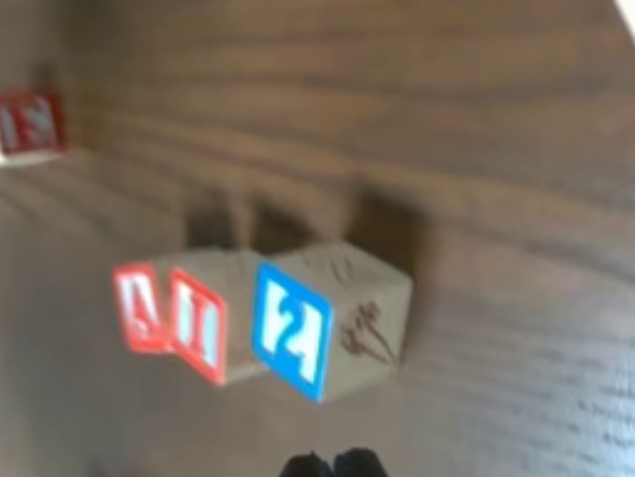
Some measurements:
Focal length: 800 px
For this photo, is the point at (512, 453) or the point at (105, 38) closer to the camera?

The point at (512, 453) is nearer.

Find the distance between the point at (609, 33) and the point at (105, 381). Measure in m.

Estimated: 0.296 m.

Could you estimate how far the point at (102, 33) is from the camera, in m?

The camera is 0.326 m from the point at (102, 33).

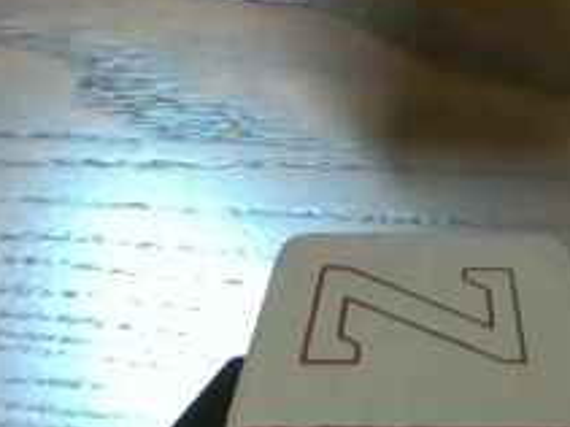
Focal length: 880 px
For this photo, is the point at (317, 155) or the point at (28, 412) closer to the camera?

The point at (317, 155) is nearer.

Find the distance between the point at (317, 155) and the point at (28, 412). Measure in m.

Estimated: 0.065 m.

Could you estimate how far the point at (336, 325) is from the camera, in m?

The camera is 0.081 m from the point at (336, 325).

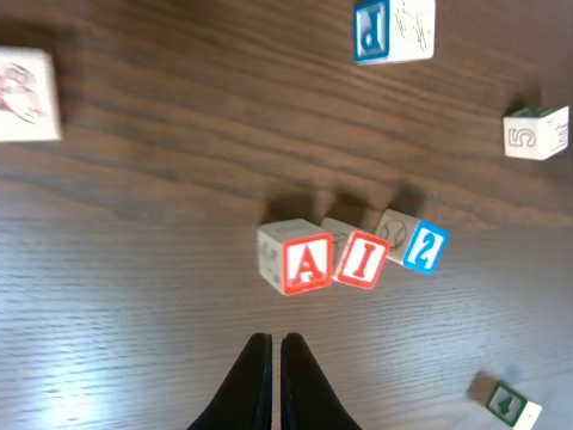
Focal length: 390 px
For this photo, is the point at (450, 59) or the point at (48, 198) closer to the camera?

The point at (48, 198) is nearer.

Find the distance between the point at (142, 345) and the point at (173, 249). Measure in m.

Estimated: 0.055 m.

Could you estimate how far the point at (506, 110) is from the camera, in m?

The camera is 0.292 m from the point at (506, 110).

